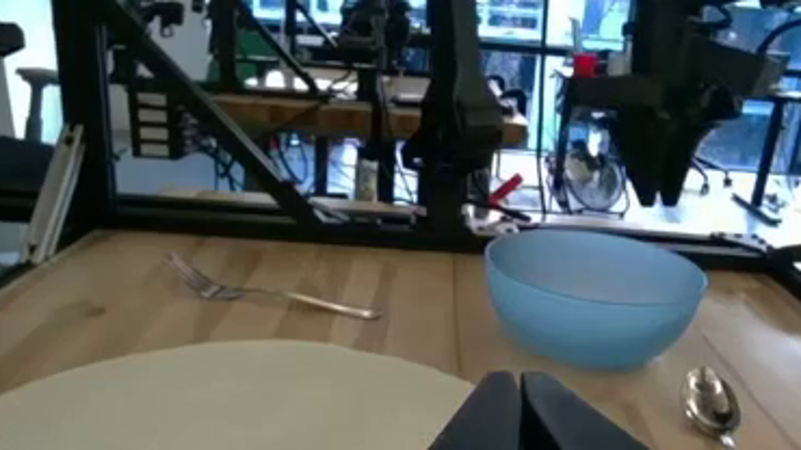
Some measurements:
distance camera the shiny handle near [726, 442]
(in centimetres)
44.4
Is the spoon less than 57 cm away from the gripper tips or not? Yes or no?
yes
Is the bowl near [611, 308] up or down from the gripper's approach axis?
down
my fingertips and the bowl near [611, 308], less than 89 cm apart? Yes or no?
yes
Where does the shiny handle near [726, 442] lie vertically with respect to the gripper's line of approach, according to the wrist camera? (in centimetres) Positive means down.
19.0
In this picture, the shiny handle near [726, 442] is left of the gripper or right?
right
